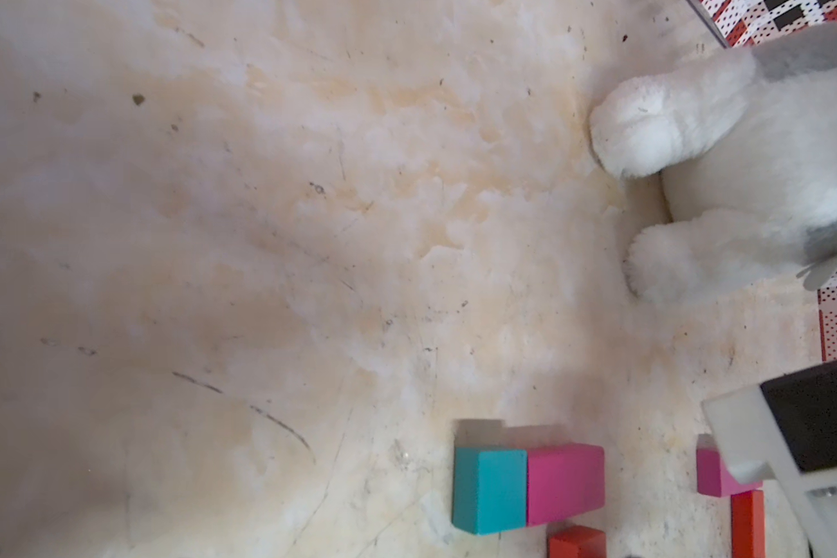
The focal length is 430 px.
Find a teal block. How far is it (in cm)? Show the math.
Location: (490, 472)
Edges: (453, 490), (526, 492)
Size in the image = √((526 − 453)² + (492 − 490)²) = 73 px
True size ≈ 3.1 cm
Distance from the camera = focal length × true size / size in the image = 430 × 3.1 / 73 = 18.3 cm
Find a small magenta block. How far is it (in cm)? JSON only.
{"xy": [563, 468], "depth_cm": 19.8}
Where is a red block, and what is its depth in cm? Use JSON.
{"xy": [747, 504], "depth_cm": 33.9}
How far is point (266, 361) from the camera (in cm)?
13.7
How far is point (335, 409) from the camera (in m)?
0.150
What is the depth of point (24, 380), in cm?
10.3
